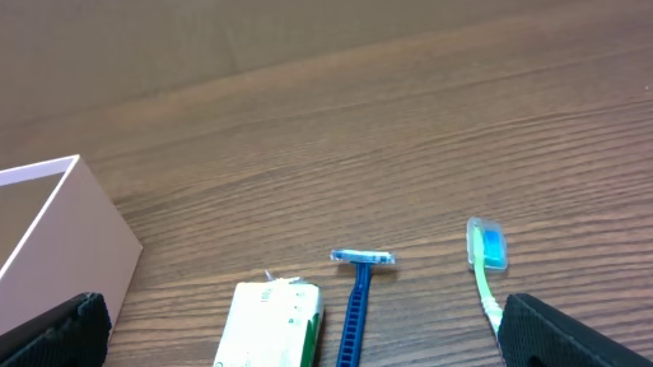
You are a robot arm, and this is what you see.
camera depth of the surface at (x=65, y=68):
57.2 centimetres
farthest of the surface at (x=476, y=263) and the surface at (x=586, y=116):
The surface at (x=586, y=116)
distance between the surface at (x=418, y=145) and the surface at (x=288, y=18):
29.1 centimetres
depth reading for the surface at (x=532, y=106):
41.1 centimetres
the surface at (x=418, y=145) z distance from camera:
39.6 centimetres
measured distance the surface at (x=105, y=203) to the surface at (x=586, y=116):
42.0 centimetres
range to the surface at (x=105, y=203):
30.6 centimetres
